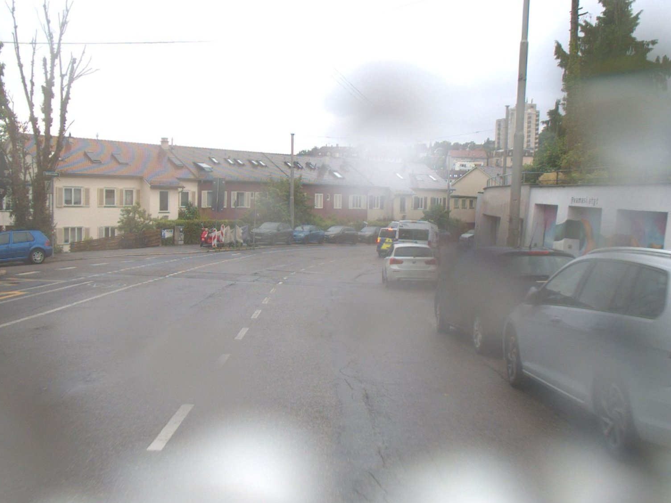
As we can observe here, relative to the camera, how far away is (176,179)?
60929 mm

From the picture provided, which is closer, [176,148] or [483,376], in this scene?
[483,376]

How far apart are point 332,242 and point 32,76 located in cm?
3040

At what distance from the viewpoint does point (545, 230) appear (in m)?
22.7

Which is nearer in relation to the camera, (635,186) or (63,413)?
(63,413)

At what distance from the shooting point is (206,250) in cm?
4222

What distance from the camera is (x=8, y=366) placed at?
26.8 feet

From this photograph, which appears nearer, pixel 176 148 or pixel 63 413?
pixel 63 413

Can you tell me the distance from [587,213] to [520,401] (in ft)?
43.2

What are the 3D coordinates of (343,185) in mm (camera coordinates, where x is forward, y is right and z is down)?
(77086, 784, -6730)

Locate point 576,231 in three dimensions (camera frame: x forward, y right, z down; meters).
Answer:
(19.45, 6.45, -0.51)

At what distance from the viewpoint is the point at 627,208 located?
16051mm

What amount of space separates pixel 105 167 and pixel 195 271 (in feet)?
112

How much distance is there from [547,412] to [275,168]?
222 ft

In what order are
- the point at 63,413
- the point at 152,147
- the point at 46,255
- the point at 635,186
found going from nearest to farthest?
the point at 63,413 → the point at 635,186 → the point at 46,255 → the point at 152,147

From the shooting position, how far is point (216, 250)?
43167 millimetres

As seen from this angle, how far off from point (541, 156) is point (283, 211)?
27.3 metres

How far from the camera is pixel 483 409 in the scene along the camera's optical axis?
22.0ft

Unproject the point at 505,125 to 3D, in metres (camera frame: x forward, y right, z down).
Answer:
(52.21, 12.28, -8.70)

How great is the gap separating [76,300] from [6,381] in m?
8.16

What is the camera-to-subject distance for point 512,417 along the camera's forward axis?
21.0 feet

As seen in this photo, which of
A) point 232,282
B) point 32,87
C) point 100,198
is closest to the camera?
point 232,282

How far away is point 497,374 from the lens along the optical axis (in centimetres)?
848
